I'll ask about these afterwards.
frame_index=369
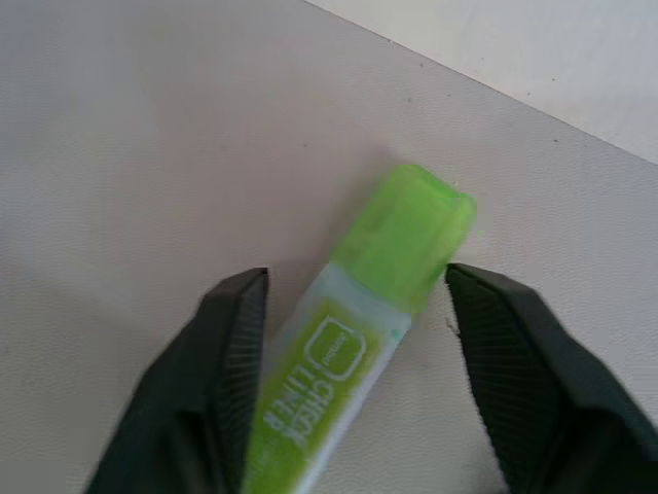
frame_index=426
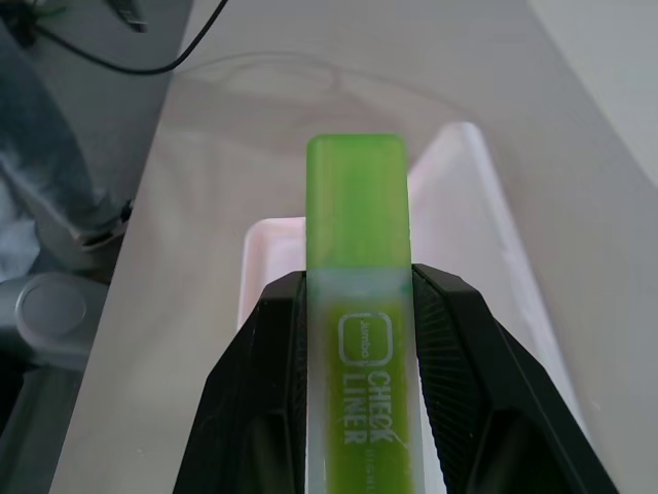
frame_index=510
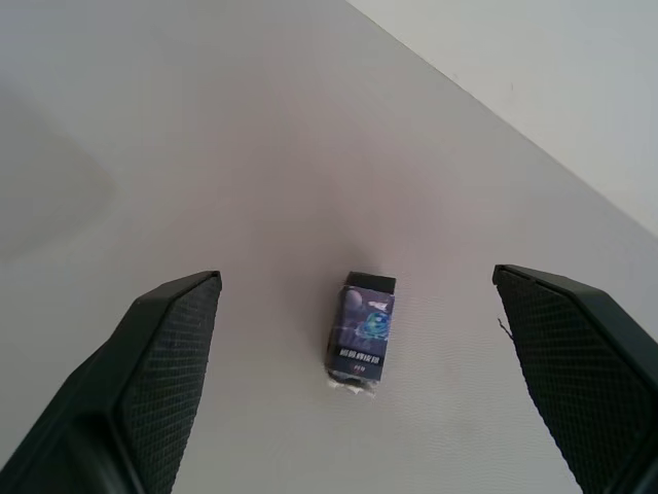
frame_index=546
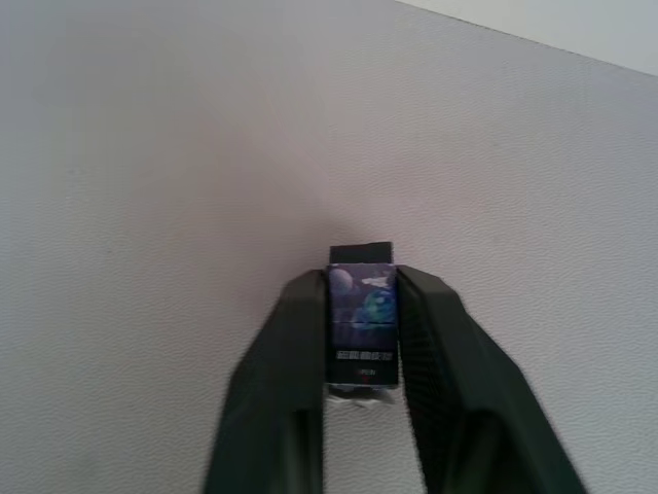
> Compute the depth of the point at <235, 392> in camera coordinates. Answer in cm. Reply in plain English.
Its depth is about 6.4 cm.
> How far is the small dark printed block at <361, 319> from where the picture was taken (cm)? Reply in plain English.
Around 8.8 cm.
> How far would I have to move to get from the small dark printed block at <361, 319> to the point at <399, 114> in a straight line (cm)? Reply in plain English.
About 7.1 cm.
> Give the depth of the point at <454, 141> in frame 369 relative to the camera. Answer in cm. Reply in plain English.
Its depth is about 12.3 cm.
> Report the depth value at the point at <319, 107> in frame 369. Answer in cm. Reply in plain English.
12.6 cm or so.
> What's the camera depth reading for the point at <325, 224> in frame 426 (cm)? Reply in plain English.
Somewhere near 9.6 cm.
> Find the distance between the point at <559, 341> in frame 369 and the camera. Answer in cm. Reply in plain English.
The point at <559, 341> in frame 369 sits about 6.6 cm away.
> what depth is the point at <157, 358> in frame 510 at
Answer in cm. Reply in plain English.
The camera is 6.6 cm from the point at <157, 358> in frame 510.
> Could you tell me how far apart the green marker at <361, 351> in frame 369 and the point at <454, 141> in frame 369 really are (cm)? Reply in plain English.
The distance is about 7.1 cm.
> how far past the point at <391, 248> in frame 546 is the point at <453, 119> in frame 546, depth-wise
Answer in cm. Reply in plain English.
It's 3.3 cm farther away.
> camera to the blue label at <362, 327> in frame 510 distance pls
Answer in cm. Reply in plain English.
Somewhere near 13.7 cm.
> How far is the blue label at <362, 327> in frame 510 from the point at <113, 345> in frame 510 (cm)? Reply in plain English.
Estimated: 8.8 cm.
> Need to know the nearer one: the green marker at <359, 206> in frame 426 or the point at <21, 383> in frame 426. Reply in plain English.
The green marker at <359, 206> in frame 426, I think.
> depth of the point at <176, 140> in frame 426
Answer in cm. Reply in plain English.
About 34.2 cm from the camera.
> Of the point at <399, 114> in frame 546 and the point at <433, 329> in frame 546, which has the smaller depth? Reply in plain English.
The point at <433, 329> in frame 546 is closer.
